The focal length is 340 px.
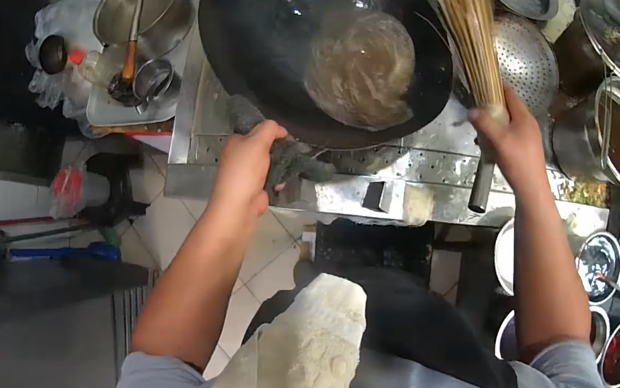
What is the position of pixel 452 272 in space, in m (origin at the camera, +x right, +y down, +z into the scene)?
(0.612, 0.331, 1.313)

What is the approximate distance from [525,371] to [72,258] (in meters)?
1.918

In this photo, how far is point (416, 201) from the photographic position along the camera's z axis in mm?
657

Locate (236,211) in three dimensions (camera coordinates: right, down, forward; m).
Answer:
(-0.075, 0.018, 0.334)

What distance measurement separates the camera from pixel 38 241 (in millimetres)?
1293

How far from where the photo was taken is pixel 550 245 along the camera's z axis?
0.304 meters

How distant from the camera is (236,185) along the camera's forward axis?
1.093 ft

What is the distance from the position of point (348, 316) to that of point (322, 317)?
2.0 centimetres

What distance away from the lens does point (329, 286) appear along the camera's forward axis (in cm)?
24.6

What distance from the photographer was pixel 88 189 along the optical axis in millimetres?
1298

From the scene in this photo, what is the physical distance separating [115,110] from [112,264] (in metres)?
1.070

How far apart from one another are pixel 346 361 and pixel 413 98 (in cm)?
47.8

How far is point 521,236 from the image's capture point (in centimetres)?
34.5

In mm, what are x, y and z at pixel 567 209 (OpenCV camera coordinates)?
(613, 24, 623)

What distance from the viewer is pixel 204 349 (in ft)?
1.087

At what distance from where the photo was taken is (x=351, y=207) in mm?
651
